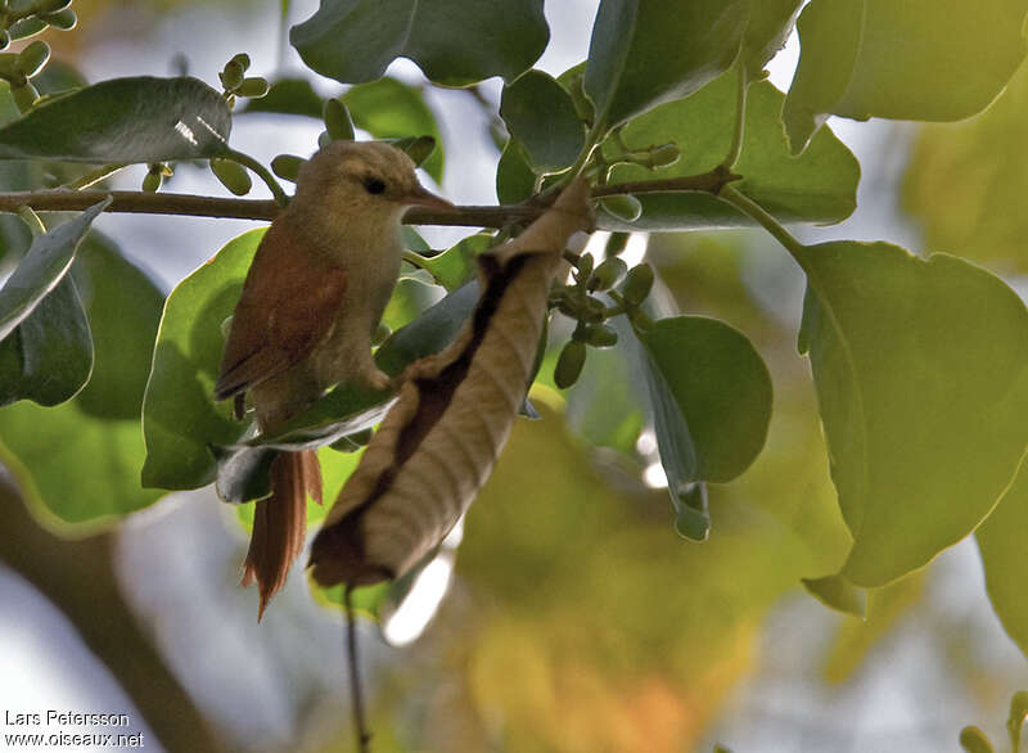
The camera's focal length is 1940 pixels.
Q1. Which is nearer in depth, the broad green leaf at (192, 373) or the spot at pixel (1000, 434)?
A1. Of the broad green leaf at (192, 373) and the spot at pixel (1000, 434), nearest the camera position is the spot at pixel (1000, 434).

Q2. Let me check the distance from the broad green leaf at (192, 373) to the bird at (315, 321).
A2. Between the broad green leaf at (192, 373) and the bird at (315, 321), the distance is 48 mm.

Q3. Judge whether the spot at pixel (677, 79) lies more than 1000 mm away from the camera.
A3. No.

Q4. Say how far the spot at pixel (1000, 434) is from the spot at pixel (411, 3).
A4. The 3D distance between the spot at pixel (1000, 434) and the spot at pixel (411, 3) comes to 185 mm.

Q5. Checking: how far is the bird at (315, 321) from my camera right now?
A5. The depth of the bird at (315, 321) is 511 mm.

